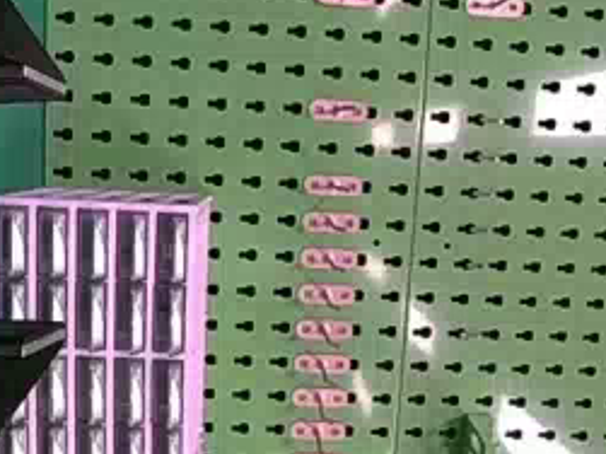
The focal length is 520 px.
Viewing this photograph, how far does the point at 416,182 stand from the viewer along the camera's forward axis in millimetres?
714

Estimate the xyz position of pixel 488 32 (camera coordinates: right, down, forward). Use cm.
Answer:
(24.8, -26.0, 69.3)

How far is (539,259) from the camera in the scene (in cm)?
74.4

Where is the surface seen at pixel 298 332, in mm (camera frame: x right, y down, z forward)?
(-7, 145, 730)

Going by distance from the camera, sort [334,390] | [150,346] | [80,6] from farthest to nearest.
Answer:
[334,390] → [80,6] → [150,346]

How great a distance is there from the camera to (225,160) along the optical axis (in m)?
0.69

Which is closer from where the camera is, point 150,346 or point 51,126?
point 150,346

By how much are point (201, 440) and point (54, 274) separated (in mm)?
335

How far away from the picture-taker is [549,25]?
2.293 ft

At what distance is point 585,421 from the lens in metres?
0.79

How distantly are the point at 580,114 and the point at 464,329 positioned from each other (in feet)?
1.11

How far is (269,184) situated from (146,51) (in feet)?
0.77

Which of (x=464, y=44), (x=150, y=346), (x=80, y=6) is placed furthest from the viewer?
(x=464, y=44)

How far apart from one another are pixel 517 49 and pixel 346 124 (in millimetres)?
268

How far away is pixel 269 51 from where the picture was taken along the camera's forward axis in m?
0.67

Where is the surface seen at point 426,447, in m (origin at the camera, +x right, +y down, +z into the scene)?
(0.178, 0.320, 0.771)

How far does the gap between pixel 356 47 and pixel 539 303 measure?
441 millimetres

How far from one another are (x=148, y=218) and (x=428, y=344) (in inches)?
17.04

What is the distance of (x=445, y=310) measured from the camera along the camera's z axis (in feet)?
2.44

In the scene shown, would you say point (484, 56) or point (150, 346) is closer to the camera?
point (150, 346)

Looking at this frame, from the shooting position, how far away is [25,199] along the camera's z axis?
530 millimetres

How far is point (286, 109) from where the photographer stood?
0.71 meters

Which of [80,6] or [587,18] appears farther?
[587,18]
